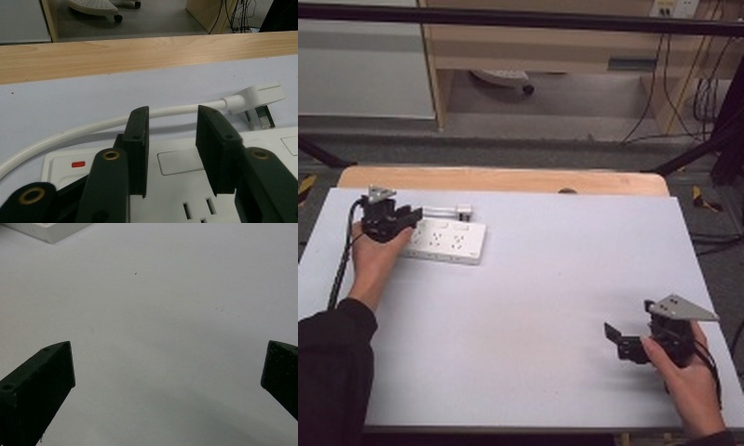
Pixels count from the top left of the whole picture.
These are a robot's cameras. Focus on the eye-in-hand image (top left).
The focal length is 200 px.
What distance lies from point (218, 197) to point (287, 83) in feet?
0.608

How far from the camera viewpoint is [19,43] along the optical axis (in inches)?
47.12

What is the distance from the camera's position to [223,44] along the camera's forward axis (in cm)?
31.2

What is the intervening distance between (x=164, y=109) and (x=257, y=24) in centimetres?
191.8

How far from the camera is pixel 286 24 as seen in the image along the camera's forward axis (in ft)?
3.866

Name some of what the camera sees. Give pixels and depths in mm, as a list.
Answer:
- white plug (257,97): 152 mm

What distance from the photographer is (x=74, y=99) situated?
0.174 meters

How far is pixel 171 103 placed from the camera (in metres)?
0.184

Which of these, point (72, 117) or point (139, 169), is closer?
point (139, 169)

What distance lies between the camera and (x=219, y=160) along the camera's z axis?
0.244 ft

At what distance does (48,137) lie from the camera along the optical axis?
0.449 ft

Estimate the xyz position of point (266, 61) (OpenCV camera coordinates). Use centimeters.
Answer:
(14.9, -6.4, 25.2)

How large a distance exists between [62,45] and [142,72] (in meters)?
0.125

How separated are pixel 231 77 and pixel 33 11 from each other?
1.236 meters

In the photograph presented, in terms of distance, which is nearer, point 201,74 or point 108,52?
point 201,74

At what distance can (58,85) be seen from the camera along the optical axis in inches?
7.14

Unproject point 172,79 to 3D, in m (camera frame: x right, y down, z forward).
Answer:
(0.024, -0.033, 0.206)

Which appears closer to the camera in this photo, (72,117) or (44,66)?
(72,117)
